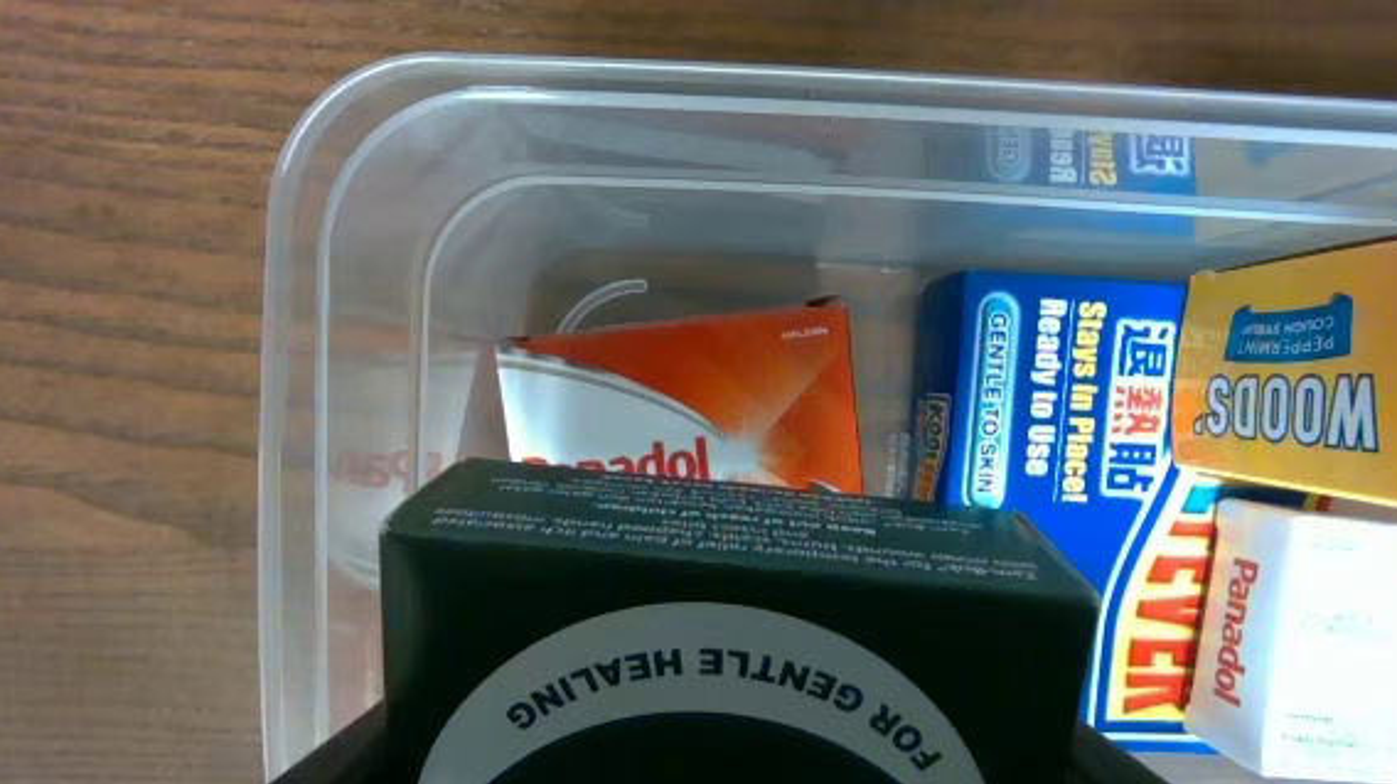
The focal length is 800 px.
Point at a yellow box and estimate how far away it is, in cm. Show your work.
Position in the image: (1326, 335)
Edges: (1321, 254), (1321, 492)
Apparent size = 492 - 254 = 238 px
Real size ≈ 4.0 cm
Depth = focal length × real size / apparent size = 800 × 4.0 / 238 = 13.4 cm
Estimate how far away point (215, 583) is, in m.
0.195
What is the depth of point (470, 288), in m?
0.186
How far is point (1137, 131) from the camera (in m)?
0.092
